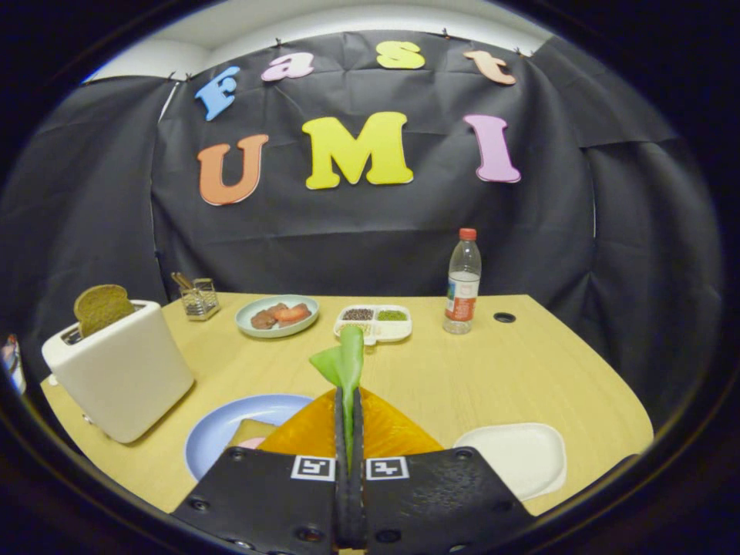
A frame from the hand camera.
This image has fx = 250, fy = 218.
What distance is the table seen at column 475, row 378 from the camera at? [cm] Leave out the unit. 33.9
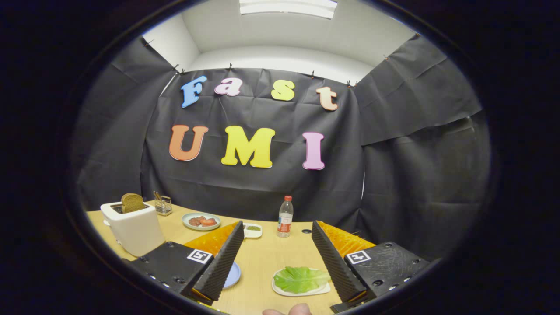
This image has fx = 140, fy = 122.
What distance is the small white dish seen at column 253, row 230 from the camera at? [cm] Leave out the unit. 58.9
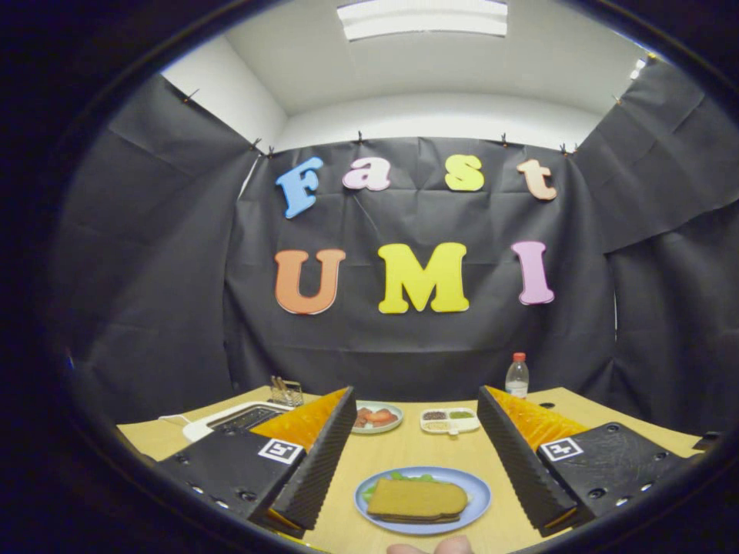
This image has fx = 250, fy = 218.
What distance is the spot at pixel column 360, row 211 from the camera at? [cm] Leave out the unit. 107.5
